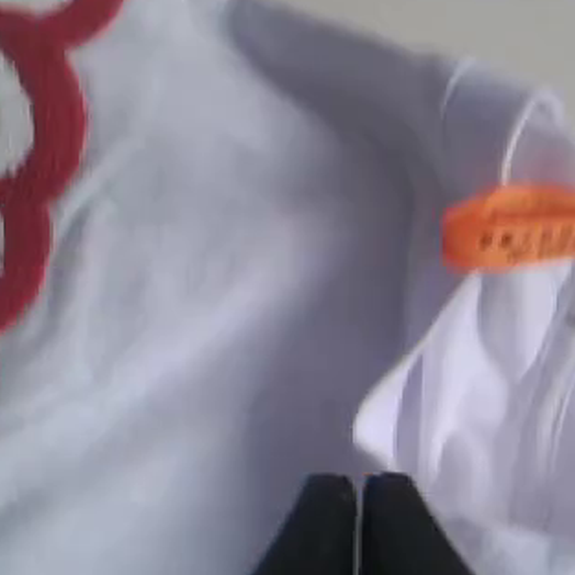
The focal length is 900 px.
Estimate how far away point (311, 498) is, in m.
0.11
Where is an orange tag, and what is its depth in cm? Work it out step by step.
Location: (515, 225)
Edge pixels: (552, 188), (552, 259)
Size in the image = 259 − 188 = 71 px
Physical size ≈ 1.5 cm
Depth = focal length × physical size / size in the image = 900 × 1.5 / 71 = 19.0 cm
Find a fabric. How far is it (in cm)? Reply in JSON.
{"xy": [245, 324], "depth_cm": 23.3}
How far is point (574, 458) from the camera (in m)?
0.21
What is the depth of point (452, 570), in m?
0.09
